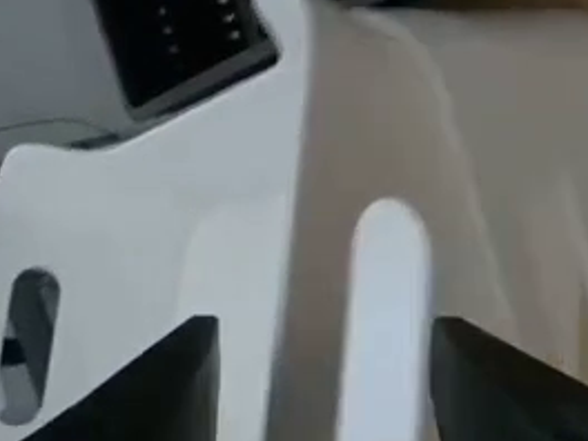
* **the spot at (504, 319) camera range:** 132 mm.
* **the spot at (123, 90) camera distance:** 244 mm.
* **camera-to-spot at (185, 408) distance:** 76 mm.
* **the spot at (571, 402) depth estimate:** 77 mm.
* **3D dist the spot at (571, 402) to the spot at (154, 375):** 45 mm.
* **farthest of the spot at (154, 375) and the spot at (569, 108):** The spot at (569, 108).
